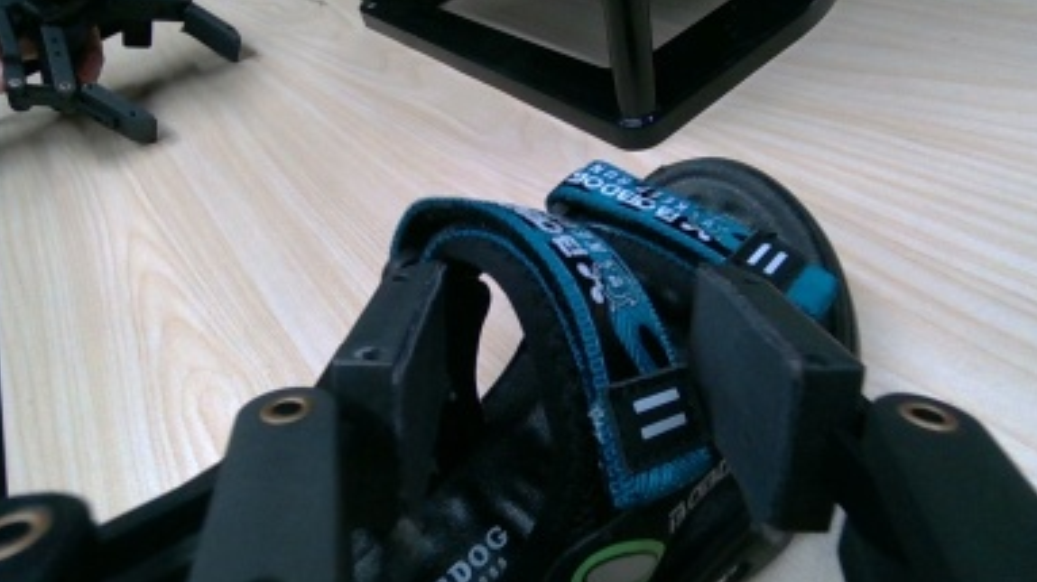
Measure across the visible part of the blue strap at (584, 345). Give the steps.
Actual size ≈ 6.1 cm
Endpoints: (455, 201), (701, 474)
Size in the image = √((701 - 455)² + (474 - 201)²) = 367 px
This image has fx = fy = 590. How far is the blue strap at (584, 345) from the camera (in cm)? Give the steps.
Depth = focal length × actual size / size in the image = 590 × 6.1 / 367 = 9.8 cm
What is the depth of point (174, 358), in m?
0.234
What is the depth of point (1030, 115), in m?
0.203
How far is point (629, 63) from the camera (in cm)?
22.9
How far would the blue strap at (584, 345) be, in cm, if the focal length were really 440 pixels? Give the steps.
Depth = focal length × actual size / size in the image = 440 × 6.1 / 367 = 7.3 cm
